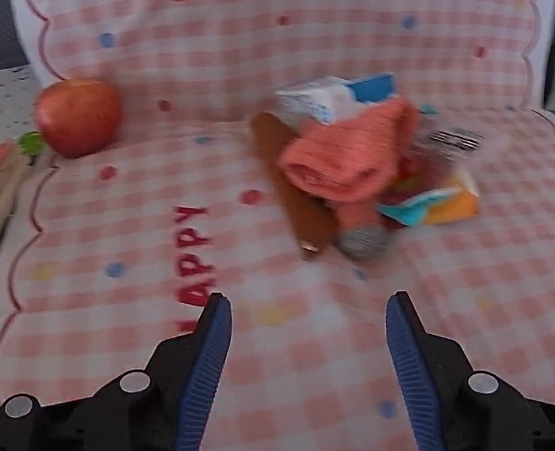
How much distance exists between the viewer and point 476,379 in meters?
0.073

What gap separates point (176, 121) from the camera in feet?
1.256

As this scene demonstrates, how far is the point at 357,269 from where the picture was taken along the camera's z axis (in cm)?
23.6

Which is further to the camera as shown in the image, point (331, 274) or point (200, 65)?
point (200, 65)

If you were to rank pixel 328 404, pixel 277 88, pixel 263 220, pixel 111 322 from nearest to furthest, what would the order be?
1. pixel 328 404
2. pixel 111 322
3. pixel 263 220
4. pixel 277 88

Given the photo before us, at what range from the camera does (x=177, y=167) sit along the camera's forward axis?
30.8 centimetres

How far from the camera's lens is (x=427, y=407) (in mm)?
75

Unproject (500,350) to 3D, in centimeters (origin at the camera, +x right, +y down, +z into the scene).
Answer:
(11.9, 7.0, 19.0)

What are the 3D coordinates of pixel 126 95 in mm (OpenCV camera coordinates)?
(-147, -123, 360)

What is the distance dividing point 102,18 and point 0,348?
0.890 feet

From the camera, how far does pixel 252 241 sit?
0.244m

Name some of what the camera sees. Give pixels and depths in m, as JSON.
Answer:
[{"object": "apple", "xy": [78, 115], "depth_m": 0.303}, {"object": "checked cloth", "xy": [335, 16], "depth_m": 0.338}]

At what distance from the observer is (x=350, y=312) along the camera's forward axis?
0.650ft

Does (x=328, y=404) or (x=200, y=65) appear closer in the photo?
(x=328, y=404)

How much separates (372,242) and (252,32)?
215mm

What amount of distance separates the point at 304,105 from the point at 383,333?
198 mm

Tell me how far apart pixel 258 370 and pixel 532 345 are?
6.01 inches

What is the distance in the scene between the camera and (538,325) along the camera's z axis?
0.201 m
